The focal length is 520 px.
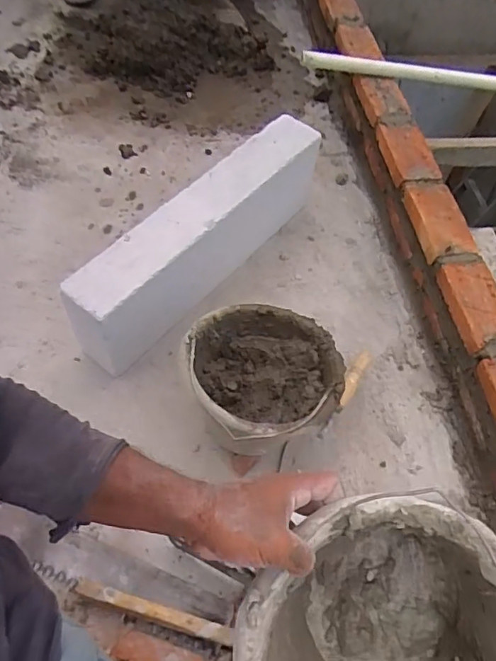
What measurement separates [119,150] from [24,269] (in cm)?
39.6

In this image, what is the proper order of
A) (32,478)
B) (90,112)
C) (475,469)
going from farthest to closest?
(90,112) → (475,469) → (32,478)

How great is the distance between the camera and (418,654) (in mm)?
530

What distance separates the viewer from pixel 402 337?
3.334 feet

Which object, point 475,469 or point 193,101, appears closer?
point 475,469

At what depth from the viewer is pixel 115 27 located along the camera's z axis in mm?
1423

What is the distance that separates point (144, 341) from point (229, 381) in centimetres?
19.4

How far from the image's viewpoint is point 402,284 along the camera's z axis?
108.0 centimetres

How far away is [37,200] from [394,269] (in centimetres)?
80.2

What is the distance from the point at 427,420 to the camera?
36.94 inches

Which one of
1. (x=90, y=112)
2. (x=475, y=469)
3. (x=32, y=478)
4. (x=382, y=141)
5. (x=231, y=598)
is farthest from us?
(x=90, y=112)

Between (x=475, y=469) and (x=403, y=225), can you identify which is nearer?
(x=475, y=469)

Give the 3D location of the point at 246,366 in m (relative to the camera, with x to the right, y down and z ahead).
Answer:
(-0.002, 0.060, 0.875)

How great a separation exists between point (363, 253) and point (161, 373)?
1.689ft

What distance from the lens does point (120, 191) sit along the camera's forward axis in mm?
1188

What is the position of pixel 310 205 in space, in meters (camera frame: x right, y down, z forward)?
(0.139, -0.281, 1.169)

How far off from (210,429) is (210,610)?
0.280m

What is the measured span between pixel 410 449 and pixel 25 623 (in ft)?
2.171

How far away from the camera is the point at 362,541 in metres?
0.576

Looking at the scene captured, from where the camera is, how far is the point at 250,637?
447 mm

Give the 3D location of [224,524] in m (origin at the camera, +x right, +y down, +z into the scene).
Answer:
(-0.018, 0.151, 0.403)

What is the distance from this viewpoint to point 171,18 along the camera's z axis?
4.617 ft

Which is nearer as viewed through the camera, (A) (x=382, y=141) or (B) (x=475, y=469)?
(B) (x=475, y=469)
